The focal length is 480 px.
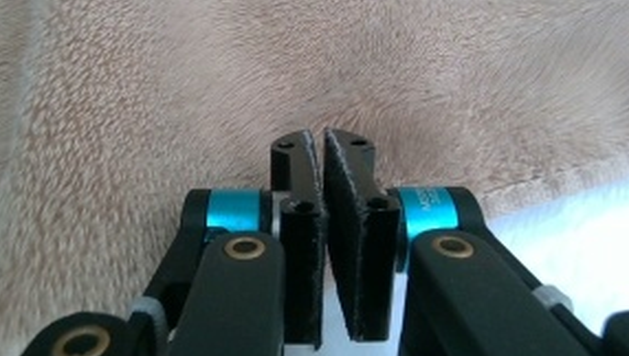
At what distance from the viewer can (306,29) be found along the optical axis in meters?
0.19

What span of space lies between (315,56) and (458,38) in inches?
2.31

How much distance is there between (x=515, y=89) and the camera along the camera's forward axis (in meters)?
0.19

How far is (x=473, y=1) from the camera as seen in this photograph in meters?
0.20

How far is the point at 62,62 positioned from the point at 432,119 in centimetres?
13.2

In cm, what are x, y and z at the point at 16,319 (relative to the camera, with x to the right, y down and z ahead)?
(-7.3, 3.5, 11.2)

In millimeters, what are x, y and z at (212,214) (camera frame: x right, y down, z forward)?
(-19, 7, 88)

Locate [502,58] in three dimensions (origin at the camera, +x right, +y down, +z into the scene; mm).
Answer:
(73, -47, 193)

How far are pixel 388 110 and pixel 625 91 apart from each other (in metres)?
0.10

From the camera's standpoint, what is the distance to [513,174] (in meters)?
0.17

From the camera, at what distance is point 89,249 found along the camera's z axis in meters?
0.13

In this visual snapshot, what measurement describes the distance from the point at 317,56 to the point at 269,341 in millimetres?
143

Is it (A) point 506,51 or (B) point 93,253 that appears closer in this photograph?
(B) point 93,253

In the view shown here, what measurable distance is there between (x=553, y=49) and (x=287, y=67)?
0.11m

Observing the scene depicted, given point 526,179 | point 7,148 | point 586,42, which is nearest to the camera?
point 7,148

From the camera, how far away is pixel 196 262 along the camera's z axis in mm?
78

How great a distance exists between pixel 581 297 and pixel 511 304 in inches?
4.34

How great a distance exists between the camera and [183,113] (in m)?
0.16

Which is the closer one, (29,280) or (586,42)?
(29,280)

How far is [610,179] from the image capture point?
0.580 feet

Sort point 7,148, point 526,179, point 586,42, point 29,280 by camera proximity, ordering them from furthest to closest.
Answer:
point 586,42
point 526,179
point 7,148
point 29,280

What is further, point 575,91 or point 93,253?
point 575,91

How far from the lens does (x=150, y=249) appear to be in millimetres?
128
